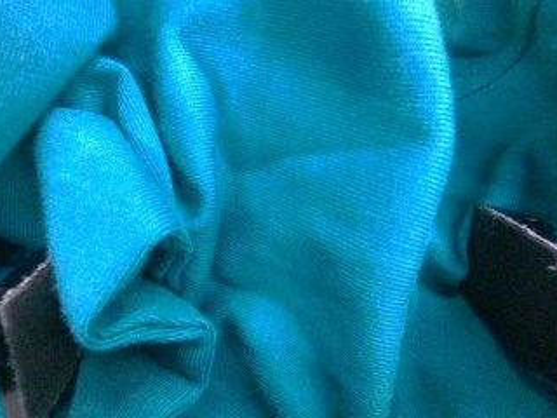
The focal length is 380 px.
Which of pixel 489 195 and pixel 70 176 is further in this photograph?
pixel 489 195

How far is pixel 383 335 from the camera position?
74 millimetres

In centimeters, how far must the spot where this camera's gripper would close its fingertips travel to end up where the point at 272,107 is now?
4.4

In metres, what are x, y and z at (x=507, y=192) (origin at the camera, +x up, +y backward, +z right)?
(0.004, -0.090, 0.052)

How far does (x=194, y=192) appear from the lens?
7.8 cm

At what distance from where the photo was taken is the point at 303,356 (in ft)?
0.264

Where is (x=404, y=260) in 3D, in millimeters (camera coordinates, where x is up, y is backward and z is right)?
(-10, -72, 23)

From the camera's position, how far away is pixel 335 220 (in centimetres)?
7.6

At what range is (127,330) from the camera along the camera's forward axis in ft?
0.208

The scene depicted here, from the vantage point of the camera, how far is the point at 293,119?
0.256 ft

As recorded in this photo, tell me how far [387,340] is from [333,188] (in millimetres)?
31

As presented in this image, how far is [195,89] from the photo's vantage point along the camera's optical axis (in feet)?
0.257

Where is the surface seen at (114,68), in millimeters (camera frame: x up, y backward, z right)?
(29, -76, -34)

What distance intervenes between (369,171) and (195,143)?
0.035 metres

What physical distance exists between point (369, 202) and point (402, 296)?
0.74 inches

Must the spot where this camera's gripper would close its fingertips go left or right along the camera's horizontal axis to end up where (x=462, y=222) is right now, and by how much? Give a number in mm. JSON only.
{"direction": "right", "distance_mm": 44}

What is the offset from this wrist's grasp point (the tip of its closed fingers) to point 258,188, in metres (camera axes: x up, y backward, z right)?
(0.011, 0.032, -0.004)

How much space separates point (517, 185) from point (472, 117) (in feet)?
0.060

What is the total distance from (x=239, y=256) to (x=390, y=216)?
3.2cm

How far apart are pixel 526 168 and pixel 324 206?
4.9 centimetres

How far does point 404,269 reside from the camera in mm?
72

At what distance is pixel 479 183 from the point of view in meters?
0.093
